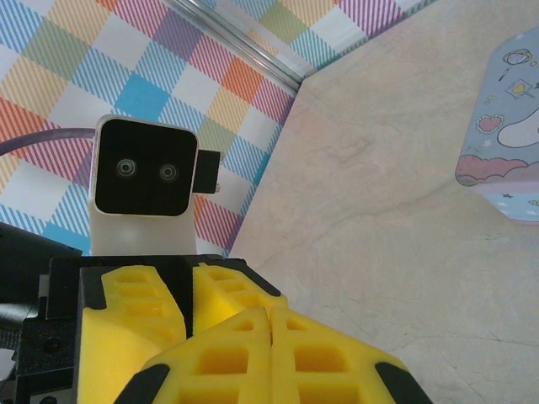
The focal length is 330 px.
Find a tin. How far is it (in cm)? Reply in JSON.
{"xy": [505, 151], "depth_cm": 21.6}
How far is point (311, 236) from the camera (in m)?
0.488
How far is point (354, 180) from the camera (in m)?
0.465
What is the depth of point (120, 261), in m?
0.142
